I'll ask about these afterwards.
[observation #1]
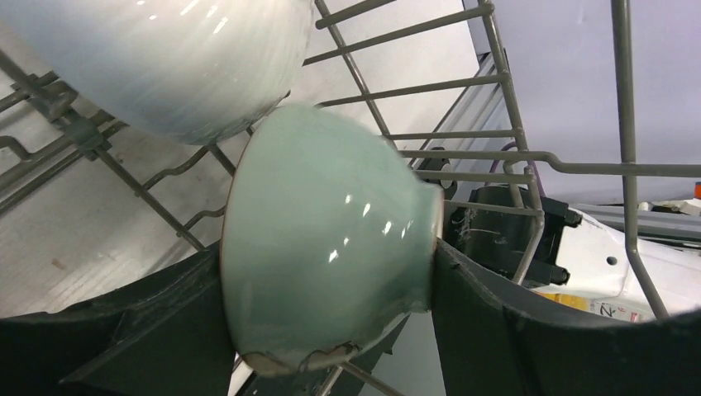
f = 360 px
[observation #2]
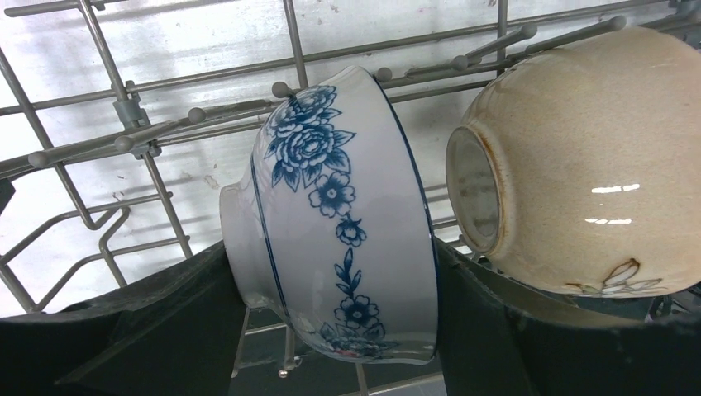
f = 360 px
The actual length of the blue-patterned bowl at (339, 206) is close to ninety millimetres.
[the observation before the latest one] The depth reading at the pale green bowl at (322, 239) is one hundred six millimetres.
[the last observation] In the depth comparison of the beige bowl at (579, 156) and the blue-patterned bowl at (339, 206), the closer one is the blue-patterned bowl.
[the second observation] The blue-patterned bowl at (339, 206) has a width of sixty-three millimetres.
